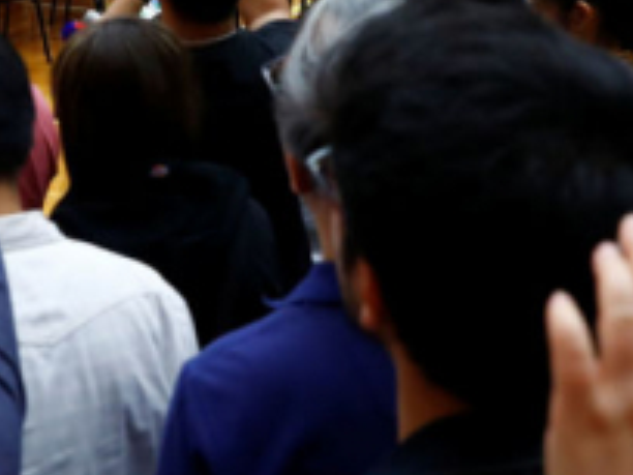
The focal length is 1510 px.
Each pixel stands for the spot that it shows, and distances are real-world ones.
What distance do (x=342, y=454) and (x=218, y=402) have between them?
0.12m

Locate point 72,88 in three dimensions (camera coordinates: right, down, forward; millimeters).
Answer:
(-333, -203, 2042)

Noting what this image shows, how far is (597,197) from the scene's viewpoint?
903mm

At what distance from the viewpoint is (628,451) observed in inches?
31.7

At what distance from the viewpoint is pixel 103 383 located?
163cm

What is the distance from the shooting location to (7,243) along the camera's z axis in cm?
168

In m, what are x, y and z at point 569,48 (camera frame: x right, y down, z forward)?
(0.16, -0.12, 0.96)

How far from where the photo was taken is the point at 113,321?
1.65 m

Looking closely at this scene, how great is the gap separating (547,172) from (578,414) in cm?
16

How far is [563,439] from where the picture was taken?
810 millimetres

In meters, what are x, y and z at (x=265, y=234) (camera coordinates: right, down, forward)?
(-0.07, 0.00, 2.17)

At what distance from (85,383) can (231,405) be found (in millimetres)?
298

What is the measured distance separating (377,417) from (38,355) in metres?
0.41

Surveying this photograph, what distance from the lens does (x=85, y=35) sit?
6.96 feet

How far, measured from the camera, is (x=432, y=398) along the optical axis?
97cm

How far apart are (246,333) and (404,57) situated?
53 cm

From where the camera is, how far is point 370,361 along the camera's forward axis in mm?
1394

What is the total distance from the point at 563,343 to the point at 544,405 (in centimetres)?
19
